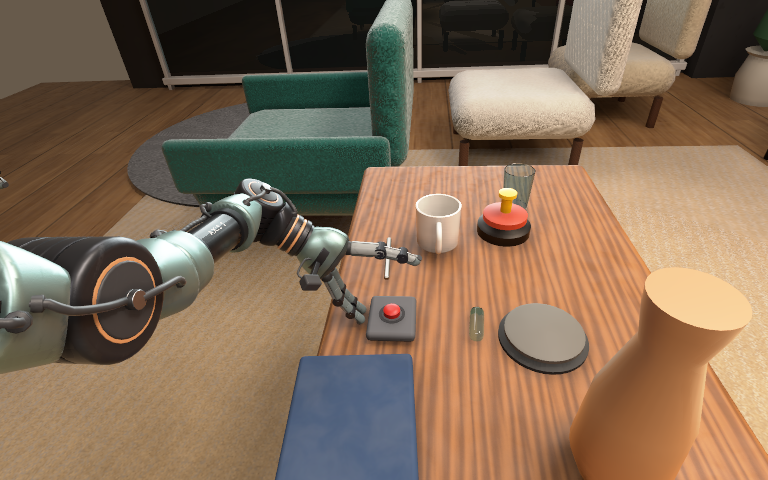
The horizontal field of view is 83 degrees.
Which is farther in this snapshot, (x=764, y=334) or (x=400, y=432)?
(x=764, y=334)

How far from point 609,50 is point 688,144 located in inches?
47.40

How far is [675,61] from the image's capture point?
13.792ft

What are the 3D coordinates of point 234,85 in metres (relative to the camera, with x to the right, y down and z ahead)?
(-1.637, -1.691, 4.770)

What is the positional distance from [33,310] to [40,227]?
292.3cm

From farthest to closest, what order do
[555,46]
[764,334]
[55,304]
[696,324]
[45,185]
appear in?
[555,46], [45,185], [764,334], [696,324], [55,304]

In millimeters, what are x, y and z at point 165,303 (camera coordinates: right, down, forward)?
(-194, 56, 386)

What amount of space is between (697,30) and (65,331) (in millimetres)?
3696

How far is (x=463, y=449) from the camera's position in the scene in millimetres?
553

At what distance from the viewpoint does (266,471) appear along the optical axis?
1301mm

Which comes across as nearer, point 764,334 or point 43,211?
point 764,334

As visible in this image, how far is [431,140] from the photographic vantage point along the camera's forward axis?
10.785ft

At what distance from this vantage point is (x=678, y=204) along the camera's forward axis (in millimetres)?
2363

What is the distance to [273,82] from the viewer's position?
2.572 m

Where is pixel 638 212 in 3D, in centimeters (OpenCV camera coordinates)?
(135.5, -14.6, 232.0)

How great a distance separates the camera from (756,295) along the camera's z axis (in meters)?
1.784

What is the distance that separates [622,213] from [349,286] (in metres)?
2.023

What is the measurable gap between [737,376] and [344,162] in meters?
1.595

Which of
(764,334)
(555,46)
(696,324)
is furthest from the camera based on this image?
(555,46)

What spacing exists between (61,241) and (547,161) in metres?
2.904

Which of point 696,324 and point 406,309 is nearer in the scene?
point 696,324

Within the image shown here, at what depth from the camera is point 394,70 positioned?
1.587 meters

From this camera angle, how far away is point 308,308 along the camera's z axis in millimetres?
1856
